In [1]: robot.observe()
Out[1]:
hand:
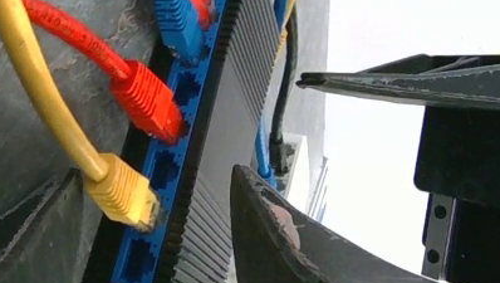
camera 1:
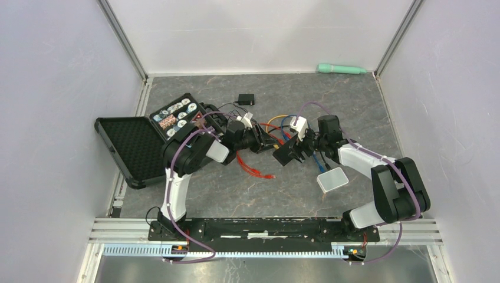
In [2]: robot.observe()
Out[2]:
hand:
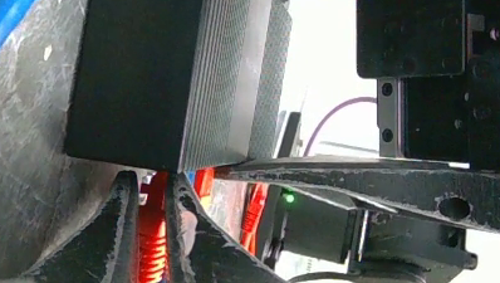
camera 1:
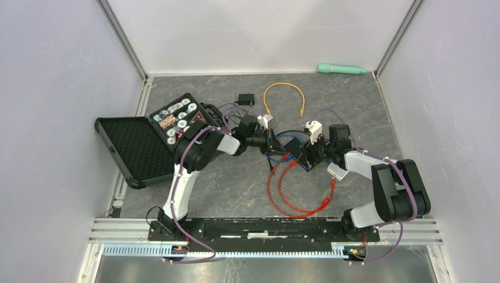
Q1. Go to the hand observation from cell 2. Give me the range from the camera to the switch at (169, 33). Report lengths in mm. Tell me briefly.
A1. It's roughly 118 mm from the lens.

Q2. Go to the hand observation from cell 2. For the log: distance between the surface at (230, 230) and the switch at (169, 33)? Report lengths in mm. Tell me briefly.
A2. My estimate is 246 mm.

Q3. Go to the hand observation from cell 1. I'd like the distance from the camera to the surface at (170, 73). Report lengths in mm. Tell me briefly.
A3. The depth is 183 mm.

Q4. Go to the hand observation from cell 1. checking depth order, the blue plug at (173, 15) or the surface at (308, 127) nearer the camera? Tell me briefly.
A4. The blue plug at (173, 15) is in front.

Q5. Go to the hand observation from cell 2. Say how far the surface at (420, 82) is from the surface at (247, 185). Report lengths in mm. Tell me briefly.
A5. My estimate is 164 mm.

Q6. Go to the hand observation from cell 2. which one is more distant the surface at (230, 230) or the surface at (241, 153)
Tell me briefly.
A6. The surface at (230, 230), it's more distant.

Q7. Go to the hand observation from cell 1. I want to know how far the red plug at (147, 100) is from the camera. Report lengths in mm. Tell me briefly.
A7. Approximately 153 mm.

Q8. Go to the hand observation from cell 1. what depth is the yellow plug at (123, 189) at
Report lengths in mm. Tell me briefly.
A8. That's 139 mm.

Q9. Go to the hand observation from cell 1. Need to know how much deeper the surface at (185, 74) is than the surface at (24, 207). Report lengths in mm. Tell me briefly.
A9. 77 mm, approximately.

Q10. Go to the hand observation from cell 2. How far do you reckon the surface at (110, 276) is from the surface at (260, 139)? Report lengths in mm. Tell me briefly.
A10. Approximately 138 mm.

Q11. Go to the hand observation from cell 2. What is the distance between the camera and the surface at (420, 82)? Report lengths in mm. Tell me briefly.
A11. 240 mm.

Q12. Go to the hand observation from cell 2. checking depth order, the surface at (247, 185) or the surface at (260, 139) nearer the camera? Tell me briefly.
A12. The surface at (260, 139) is the nearer one.

